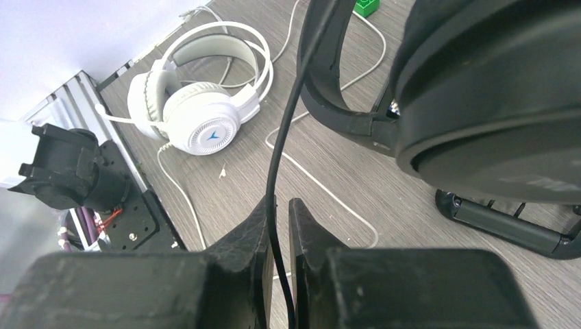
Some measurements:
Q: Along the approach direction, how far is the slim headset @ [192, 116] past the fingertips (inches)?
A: Roughly 7.7 inches
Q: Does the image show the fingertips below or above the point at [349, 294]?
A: Above
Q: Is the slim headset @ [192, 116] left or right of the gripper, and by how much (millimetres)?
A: 110 millimetres left
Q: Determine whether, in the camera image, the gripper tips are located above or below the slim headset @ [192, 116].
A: Below
